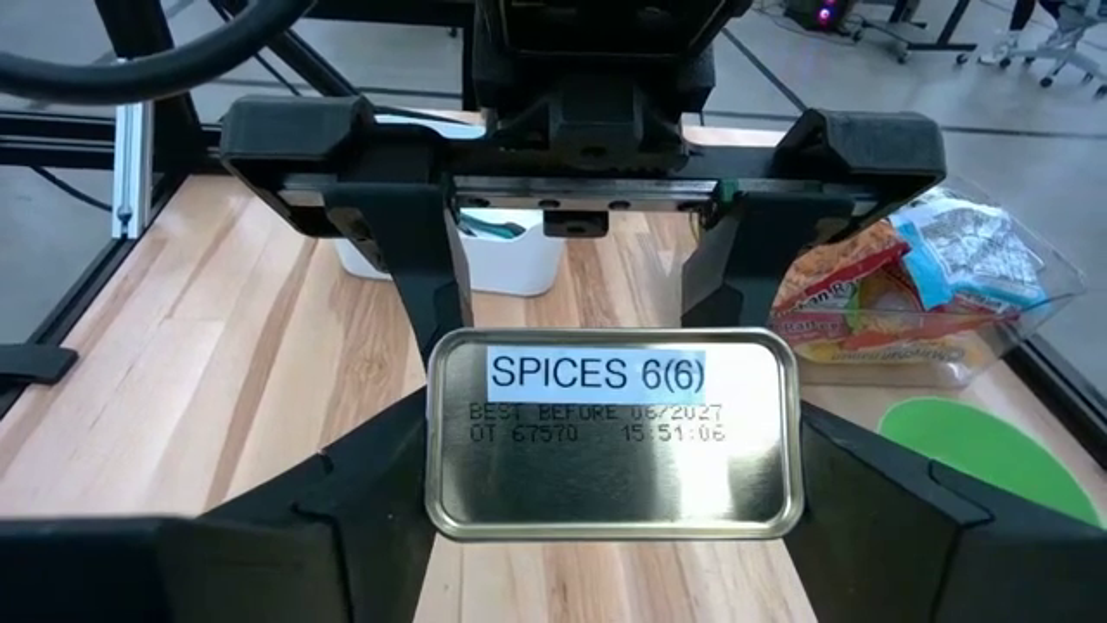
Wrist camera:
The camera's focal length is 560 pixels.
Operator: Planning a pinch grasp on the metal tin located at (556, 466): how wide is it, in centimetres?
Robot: 3.2 cm
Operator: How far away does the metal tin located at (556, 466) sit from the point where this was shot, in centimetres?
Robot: 8.6 cm
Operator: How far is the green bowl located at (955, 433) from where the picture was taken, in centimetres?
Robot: 36.4 cm
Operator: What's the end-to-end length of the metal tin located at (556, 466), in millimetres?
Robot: 57 mm
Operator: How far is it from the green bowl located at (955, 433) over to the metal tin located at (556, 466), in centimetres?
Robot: 38.5 cm
